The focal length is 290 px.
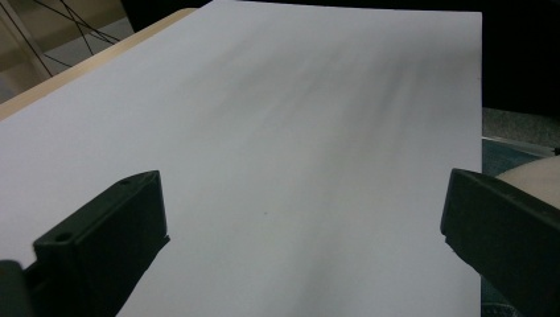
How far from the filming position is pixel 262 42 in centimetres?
45.5

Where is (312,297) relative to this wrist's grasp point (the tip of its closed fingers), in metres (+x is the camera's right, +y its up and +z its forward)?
(0.010, -0.078, 0.059)

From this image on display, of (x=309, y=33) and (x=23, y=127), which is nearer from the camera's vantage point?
(x=23, y=127)

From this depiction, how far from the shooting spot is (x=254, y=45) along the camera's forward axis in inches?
17.67

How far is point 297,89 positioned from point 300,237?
20.1 cm

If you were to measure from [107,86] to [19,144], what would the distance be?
0.12 metres

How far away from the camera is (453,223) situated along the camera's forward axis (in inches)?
3.39

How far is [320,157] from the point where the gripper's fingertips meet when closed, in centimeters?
14.9

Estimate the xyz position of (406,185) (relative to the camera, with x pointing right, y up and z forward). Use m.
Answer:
(0.102, -0.022, 0.229)

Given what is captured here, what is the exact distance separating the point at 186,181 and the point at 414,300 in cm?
19.0

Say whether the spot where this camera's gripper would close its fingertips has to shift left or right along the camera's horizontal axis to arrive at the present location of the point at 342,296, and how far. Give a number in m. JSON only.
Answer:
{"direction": "right", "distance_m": 0.028}

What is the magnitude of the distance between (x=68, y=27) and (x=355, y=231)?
5.429 feet

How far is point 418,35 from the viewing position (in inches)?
16.96

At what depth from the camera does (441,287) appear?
171 millimetres

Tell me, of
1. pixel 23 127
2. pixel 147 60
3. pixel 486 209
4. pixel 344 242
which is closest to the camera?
pixel 486 209

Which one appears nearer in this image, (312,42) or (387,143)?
(387,143)

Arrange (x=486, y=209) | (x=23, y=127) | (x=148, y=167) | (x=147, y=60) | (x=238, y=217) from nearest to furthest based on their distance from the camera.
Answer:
(x=486, y=209), (x=238, y=217), (x=148, y=167), (x=23, y=127), (x=147, y=60)

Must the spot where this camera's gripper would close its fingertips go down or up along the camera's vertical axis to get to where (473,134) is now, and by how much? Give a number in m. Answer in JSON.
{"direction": "up", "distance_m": 0.029}

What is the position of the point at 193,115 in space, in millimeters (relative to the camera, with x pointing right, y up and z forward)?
(-96, 48, 322)

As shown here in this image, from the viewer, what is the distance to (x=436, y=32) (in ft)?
1.42

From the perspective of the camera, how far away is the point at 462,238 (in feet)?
0.27

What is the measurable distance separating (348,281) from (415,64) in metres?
0.31

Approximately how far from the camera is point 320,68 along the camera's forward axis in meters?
0.38

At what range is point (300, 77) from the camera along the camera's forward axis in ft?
1.21

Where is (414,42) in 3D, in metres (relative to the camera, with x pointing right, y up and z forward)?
(0.197, 0.167, 0.413)

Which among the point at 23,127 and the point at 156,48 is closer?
the point at 23,127
